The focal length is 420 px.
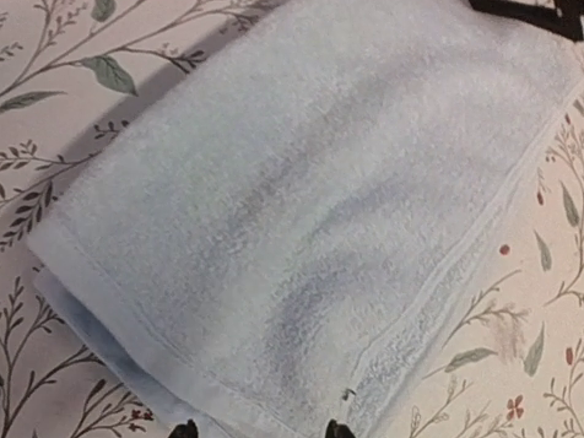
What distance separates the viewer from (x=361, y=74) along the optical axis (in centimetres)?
21.0

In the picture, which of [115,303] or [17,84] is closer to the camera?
[115,303]

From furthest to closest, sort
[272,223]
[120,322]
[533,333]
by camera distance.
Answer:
[533,333]
[272,223]
[120,322]

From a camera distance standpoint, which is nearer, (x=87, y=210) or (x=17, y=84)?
(x=87, y=210)

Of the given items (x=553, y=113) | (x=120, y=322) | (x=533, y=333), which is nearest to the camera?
(x=120, y=322)

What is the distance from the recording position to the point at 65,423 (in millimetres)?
151

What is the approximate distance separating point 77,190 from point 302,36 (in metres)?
0.13

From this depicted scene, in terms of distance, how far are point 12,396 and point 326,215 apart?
0.551ft

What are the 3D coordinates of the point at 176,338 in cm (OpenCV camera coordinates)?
(-4.5, 4.6, 15.4)

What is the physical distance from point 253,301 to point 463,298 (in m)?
0.11

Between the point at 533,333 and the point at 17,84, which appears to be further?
the point at 533,333

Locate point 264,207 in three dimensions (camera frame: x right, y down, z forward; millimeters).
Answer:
(-12, -5, 177)

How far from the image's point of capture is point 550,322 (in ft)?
0.71

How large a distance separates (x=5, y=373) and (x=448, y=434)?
219 mm

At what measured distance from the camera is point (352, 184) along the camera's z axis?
0.630ft

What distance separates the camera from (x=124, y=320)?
0.15 metres

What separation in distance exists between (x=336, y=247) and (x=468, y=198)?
0.08m

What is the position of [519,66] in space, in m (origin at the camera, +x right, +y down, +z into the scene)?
(0.156, -0.103, 0.244)

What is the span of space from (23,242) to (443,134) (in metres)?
0.22

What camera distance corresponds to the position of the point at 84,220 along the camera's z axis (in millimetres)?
145

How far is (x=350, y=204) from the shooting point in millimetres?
190

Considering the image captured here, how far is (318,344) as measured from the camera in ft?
0.57

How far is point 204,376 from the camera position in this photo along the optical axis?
15.6cm
